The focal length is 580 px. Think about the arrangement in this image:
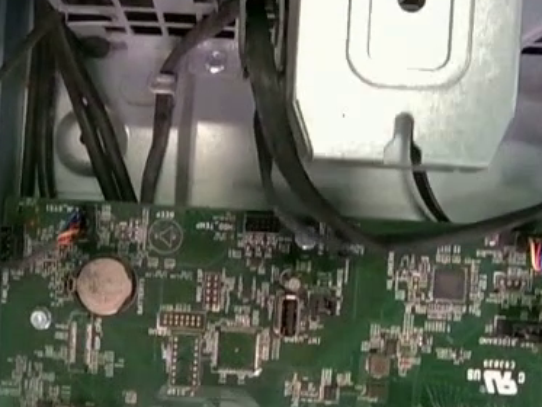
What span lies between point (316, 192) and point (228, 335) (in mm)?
78

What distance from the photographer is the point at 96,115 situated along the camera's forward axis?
0.214 m

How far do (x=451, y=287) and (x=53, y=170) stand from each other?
6.12 inches

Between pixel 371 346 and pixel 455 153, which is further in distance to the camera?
pixel 371 346

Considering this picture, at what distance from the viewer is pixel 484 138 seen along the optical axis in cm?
13.2

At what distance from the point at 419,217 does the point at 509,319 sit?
0.048 meters

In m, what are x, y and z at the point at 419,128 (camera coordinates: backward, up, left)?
(-0.131, 0.016, -0.032)

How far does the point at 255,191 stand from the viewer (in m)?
0.223

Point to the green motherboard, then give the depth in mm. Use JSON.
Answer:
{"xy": [314, 321], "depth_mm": 209}

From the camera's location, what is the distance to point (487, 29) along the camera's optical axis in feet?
0.437

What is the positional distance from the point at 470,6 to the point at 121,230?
0.131 m

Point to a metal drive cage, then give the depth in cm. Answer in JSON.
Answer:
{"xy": [401, 16], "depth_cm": 13.2}

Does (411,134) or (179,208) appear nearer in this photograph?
(411,134)

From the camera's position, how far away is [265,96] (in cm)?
13.9

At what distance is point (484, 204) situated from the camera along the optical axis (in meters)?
0.230

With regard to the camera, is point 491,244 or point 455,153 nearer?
point 455,153

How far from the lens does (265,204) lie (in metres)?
0.223

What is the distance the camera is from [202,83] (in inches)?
8.80

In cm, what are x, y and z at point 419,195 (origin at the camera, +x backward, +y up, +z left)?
(-22.8, 0.3, -5.5)
